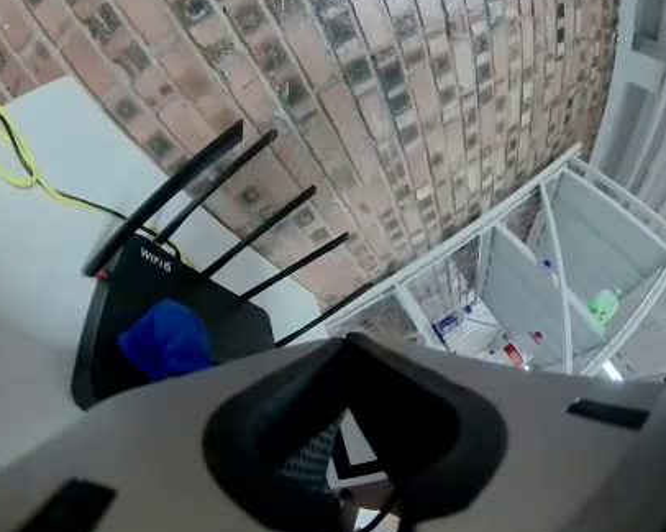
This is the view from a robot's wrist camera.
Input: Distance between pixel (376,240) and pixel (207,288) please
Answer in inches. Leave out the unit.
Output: 21.8
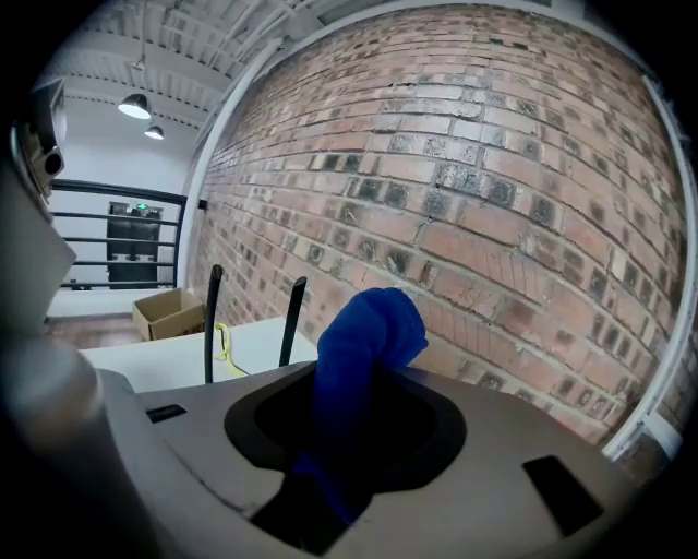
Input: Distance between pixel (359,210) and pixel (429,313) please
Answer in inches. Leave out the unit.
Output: 10.4
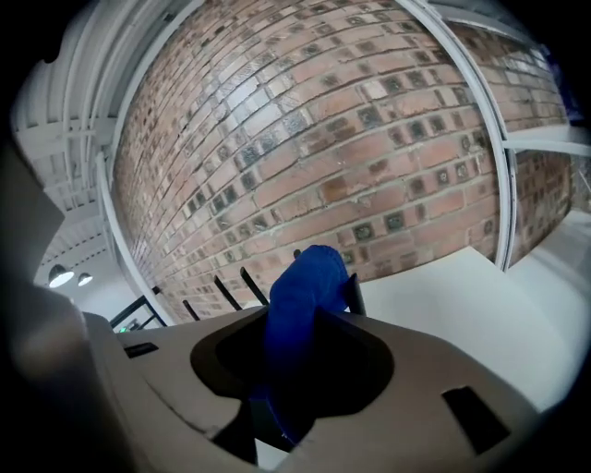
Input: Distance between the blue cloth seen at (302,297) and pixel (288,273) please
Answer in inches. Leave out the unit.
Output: 0.8
